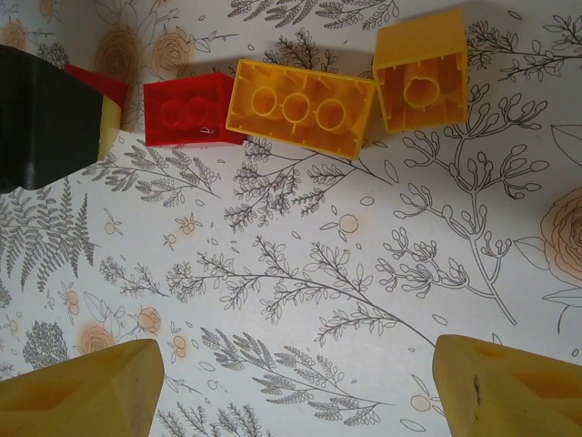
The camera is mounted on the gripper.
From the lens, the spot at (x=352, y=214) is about 16.8 cm away.
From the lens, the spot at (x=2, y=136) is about 15.0 cm away.
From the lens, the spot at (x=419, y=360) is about 16.2 cm away.
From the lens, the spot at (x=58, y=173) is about 17.2 cm away.
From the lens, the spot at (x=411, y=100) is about 13.8 cm away.
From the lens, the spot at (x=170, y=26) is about 19.9 cm away.
